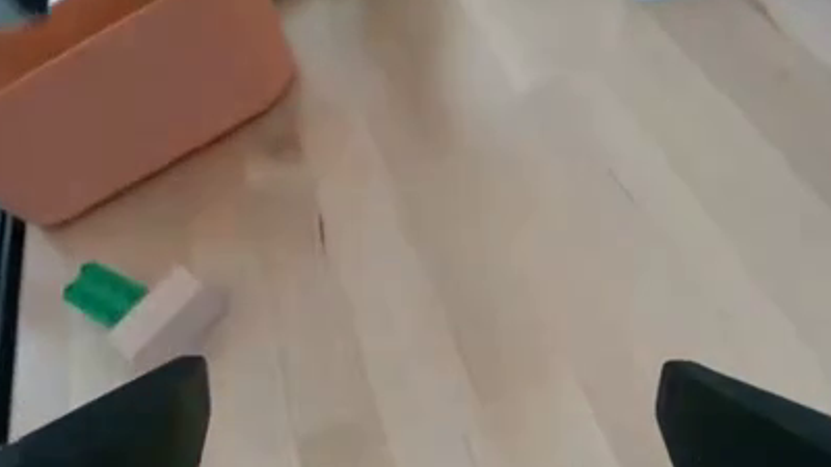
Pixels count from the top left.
### Along the approach direction, how far is the green block at (102, 291) past the fingertips, in inches? Digits only.
11.5

### Robot, how far are your fingertips from the orange bin at (84, 94), in inches? Digits only.
14.9

### Tell me if the green block at (102, 291) is further right than the fingers. Yes or no?
No

